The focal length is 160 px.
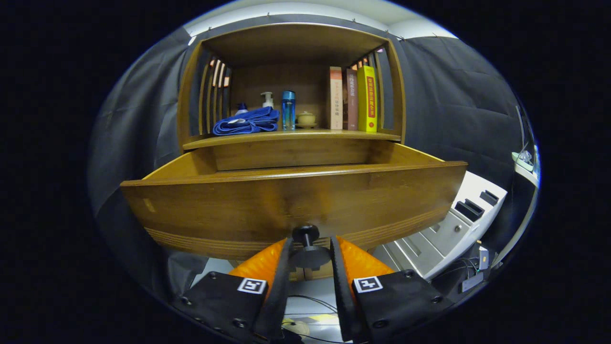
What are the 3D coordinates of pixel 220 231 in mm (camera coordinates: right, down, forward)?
(-96, 65, 139)

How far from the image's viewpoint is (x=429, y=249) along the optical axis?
1.088 feet

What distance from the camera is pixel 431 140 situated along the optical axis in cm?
98.5

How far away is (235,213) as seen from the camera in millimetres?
132

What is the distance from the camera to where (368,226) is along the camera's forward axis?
16.3cm

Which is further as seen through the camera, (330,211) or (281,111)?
(281,111)

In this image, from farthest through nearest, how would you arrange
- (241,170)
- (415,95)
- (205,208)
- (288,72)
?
1. (415,95)
2. (288,72)
3. (241,170)
4. (205,208)

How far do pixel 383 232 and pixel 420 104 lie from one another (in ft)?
4.19

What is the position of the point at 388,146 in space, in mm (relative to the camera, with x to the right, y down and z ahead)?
(206, -94, 366)

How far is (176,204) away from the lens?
12.0cm

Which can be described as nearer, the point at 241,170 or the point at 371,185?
the point at 371,185

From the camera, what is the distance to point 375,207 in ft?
0.50

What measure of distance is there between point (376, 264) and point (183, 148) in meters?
0.42

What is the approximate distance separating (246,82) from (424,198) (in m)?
0.74

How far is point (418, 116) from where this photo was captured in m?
0.89

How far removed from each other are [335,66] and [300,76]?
0.609 feet

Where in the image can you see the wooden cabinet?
(291,48)

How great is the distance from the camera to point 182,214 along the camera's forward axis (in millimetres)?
126
